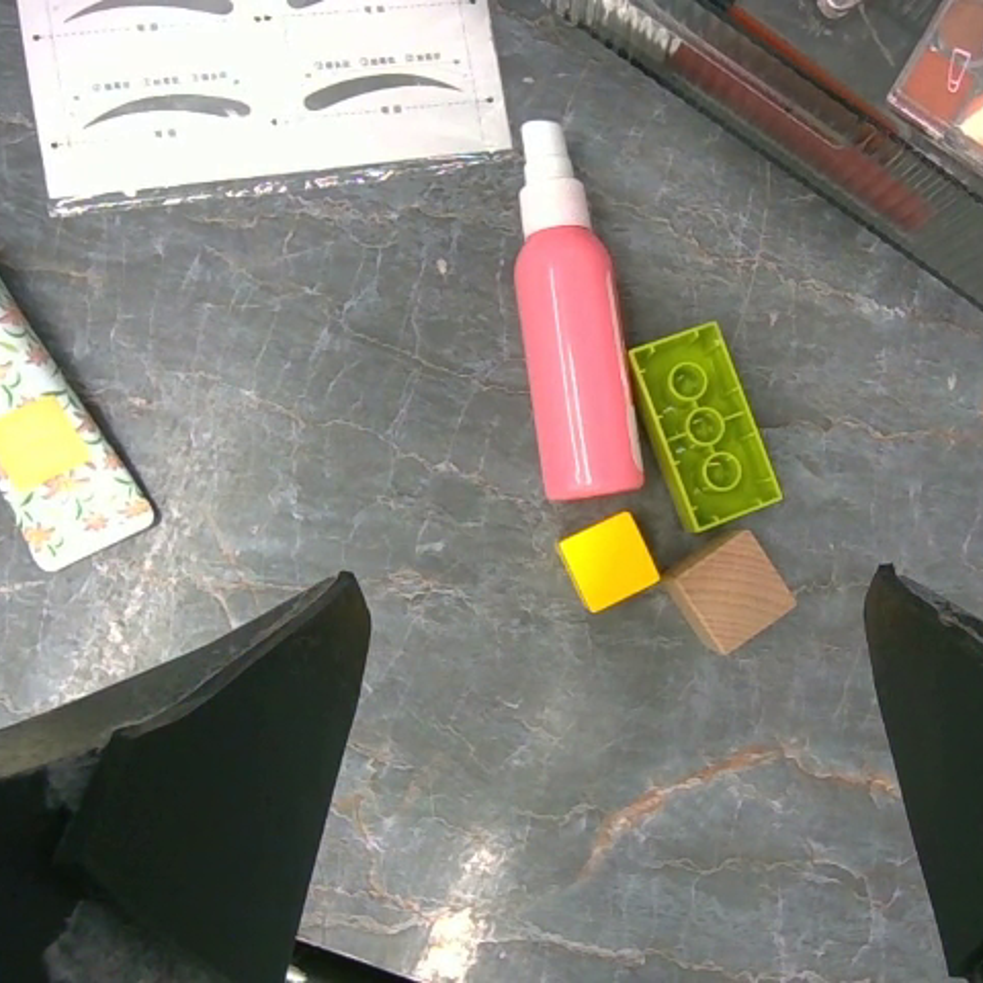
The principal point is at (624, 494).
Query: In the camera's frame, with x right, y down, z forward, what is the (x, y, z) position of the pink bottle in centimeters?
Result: (-1.8, -6.9, 28.0)
